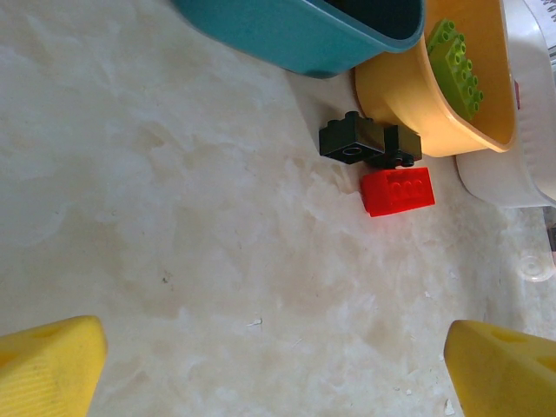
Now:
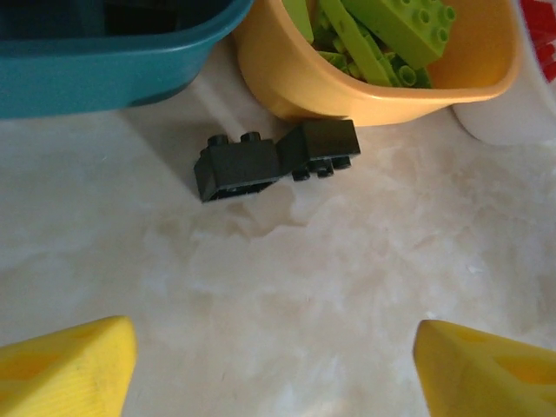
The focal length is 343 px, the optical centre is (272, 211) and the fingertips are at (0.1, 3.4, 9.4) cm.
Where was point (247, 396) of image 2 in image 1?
[323, 298]
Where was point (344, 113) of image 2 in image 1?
[419, 130]
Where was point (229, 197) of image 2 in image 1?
[334, 159]
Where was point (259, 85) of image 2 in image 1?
[370, 93]
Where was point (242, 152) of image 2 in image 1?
[369, 127]
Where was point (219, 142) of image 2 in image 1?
[356, 115]
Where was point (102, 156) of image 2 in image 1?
[273, 99]
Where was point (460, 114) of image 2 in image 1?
[460, 167]
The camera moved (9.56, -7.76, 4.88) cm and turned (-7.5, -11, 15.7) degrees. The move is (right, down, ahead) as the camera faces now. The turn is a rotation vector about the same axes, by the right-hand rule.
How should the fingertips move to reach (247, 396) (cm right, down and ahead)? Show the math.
Same point in image 1: (323, 298)
Lens distortion: small
Without the rotation = (323, 298) rotated by (7.5, 11, -15.7) degrees = (407, 229)
Disparity in y = 229 - 396 = -167 px
Pixels from centre = 229 - 211 = 18 px
Depth = (focal length * move down - pixels from centre * move ahead) / disparity = (343 * (-7.76) - 18 * 4.88) / (-167) = (-2661.68 - 87.84) / (-167) = -2749.52 / (-167) = 16.5 cm
Right of the camera = (x - centre x) * depth / focal length = (247 - 272) * 16.5 / 343 = -1.2 cm
Down from the camera = (y - centre y) * depth / focal length = (396 - 211) * 16.5 / 343 = 8.9 cm
Offset = (right, down, depth) - fingertips = (-1.2, 8.9, 16.5) - (0.1, 3.4, 9.4) = (-1.3, 5.5, 7.1) cm
Would the fingertips close on that exact spot? no
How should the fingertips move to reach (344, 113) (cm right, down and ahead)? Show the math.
Same point in image 1: (419, 130)
Lens distortion: small
Without the rotation = (419, 130) rotated by (7.5, 11, -15.7) degrees = (475, 16)
Disparity in x = 475 - 344 = 131 px
Pixels from centre = 475 - 272 = 203 px
Depth = (focal length * move right - pixels from centre * move ahead) / disparity = (343 * 9.56 - 203 * 4.88) / 131 = (3279.08 - 990.64) / 131 = 2288.44 / 131 = 17.5 cm
Right of the camera = (x - centre x) * depth / focal length = (344 - 272) * 17.5 / 343 = 3.7 cm
Down from the camera = (y - centre y) * depth / focal length = (113 - 211) * 17.5 / 343 = -5.0 cm
Offset = (right, down, depth) - fingertips = (3.7, -5.0, 17.5) - (0.1, 3.4, 9.4) = (3.6, -8.4, 8.1) cm
Would the fingertips close on that exact spot? no
